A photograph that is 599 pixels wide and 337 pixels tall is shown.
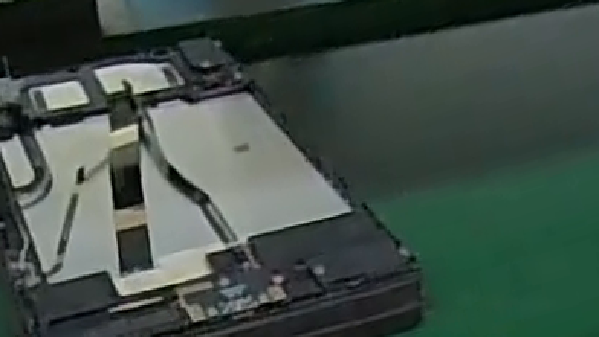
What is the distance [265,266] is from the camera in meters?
0.404

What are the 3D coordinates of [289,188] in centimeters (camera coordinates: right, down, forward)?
(-0.4, 0.9, 46.0)

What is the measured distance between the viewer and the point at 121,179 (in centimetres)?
45.8

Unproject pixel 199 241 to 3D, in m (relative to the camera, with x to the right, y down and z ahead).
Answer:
(-0.041, 0.030, 0.425)

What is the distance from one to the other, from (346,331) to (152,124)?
0.168 metres

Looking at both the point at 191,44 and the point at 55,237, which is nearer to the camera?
the point at 55,237

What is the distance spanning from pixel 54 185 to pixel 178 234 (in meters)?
0.072

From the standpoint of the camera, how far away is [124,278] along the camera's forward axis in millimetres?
400

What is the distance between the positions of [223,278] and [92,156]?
0.401 feet

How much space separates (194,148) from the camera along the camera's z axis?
1.603ft

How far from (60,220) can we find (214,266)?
78 mm

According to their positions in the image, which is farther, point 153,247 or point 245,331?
point 153,247

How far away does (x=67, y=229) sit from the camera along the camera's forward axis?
1.418ft

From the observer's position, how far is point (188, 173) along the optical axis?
18.53 inches

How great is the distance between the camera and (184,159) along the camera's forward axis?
480mm

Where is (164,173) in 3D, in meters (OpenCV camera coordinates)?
(-0.061, 0.002, 0.470)

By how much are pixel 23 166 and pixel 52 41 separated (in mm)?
231

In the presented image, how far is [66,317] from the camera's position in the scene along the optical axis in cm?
37.8

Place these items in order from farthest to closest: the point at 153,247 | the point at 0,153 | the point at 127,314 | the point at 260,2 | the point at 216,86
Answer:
1. the point at 260,2
2. the point at 216,86
3. the point at 0,153
4. the point at 153,247
5. the point at 127,314

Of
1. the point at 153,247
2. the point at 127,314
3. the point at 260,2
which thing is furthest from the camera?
the point at 260,2

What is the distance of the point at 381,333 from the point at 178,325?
78 millimetres

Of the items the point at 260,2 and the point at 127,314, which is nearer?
the point at 127,314

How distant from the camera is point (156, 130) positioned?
503 millimetres
